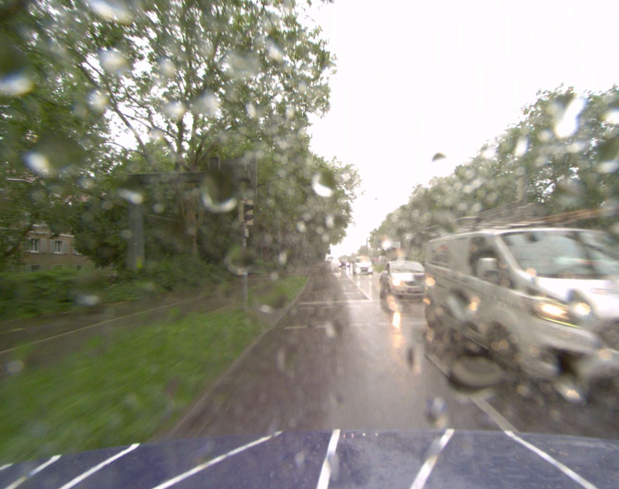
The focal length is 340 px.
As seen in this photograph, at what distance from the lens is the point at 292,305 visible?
12.0m

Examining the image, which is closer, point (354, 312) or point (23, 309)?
point (23, 309)

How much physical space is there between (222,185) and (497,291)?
1156cm

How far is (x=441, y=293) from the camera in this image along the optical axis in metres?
5.91

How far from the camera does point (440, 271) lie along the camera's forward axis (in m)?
6.03

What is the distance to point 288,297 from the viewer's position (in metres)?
13.0

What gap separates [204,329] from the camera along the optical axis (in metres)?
6.75

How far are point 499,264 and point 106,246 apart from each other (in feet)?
110

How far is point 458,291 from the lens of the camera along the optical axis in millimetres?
5041

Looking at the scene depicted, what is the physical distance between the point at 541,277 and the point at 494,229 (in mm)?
1204

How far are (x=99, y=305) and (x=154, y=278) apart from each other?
2970 millimetres

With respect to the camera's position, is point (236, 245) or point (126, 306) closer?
point (126, 306)

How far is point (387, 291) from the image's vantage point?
13.3 m

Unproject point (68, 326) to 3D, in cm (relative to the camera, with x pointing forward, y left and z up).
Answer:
(803, 543, -188)

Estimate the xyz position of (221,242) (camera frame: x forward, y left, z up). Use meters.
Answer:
(24.39, 6.08, 0.08)

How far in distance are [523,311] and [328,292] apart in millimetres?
13020

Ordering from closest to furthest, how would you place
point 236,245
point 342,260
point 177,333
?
1. point 177,333
2. point 236,245
3. point 342,260

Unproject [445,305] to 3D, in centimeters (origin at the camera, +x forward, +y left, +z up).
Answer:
(570, -242, -108)

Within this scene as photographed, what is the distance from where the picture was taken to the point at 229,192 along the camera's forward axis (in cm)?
1354

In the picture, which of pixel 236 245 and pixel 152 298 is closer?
pixel 152 298

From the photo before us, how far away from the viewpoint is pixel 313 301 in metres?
13.2

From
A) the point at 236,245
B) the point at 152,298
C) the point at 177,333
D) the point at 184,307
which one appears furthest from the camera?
the point at 236,245

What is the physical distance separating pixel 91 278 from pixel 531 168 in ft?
139
